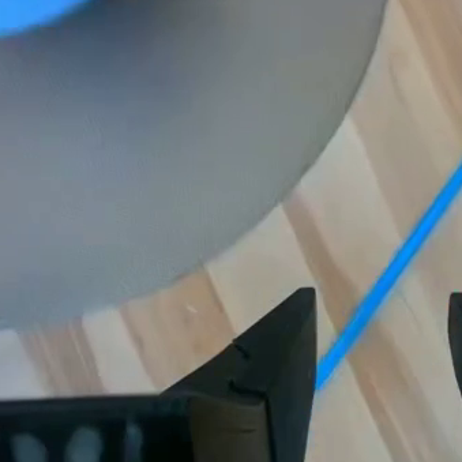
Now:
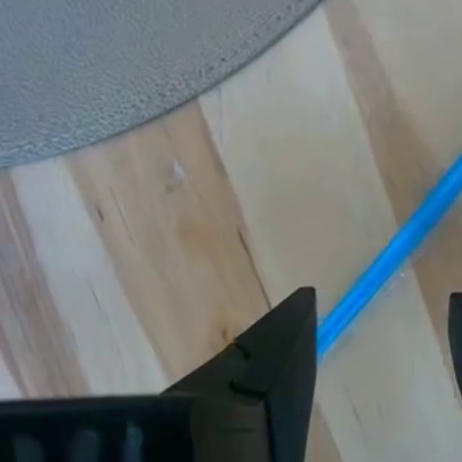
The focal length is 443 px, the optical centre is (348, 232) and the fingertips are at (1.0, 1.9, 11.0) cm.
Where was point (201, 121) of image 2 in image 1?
[206, 278]
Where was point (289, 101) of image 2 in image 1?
[263, 262]
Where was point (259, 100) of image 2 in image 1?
[244, 262]
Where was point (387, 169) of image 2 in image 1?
[328, 300]
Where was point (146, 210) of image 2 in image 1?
[171, 337]
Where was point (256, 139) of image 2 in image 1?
[243, 287]
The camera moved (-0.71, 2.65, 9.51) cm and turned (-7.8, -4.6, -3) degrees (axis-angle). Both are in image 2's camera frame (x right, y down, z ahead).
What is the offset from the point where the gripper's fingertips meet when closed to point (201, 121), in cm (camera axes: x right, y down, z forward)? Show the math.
Same point in image 1: (206, 278)
Lens distortion: small
Without the rotation = (206, 278) rotated by (7.8, 4.6, 3) degrees = (244, 211)
Shift in y = 211 - 121 = 90 px
Pixels from centre = 211 - 232 = -21 px
Depth = (focal length · move down - pixels from centre · move ahead) / shift = (443 · 2.65 - (-21) · 9.51) / 90 = (1173.95 - (-199.71)) / 90 = 1373.66 / 90 = 15.3 cm
Right of the camera = (x - centre x) · depth / focal length = (201 - 348) · 15.3 / 443 = -5.1 cm
Down from the camera = (y - centre y) · depth / focal length = (121 - 232) · 15.3 / 443 = -3.8 cm
Offset = (right, down, depth) - fingertips = (-5.1, -3.8, 15.3) - (1.0, 1.9, 11.0) = (-6.1, -5.7, 4.3) cm
Between the fingers? no
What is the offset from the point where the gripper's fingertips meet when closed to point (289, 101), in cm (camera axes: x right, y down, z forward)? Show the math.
Same point in image 1: (263, 262)
Lens distortion: small
Without the rotation = (263, 262) rotated by (7.8, 4.6, 3) degrees = (300, 198)
Shift in y = 198 - 101 = 97 px
Pixels from centre = 198 - 232 = -34 px
Depth = (focal length · move down - pixels from centre · move ahead) / shift = (443 · 2.65 - (-34) · 9.51) / 97 = (1173.95 - (-323.34)) / 97 = 1497.29 / 97 = 15.4 cm
Right of the camera = (x - centre x) · depth / focal length = (289 - 348) · 15.4 / 443 = -2.1 cm
Down from the camera = (y - centre y) · depth / focal length = (101 - 232) · 15.4 / 443 = -4.6 cm
Offset = (right, down, depth) - fingertips = (-2.1, -4.6, 15.4) - (1.0, 1.9, 11.0) = (-3.1, -6.5, 4.4) cm
Between the fingers? no
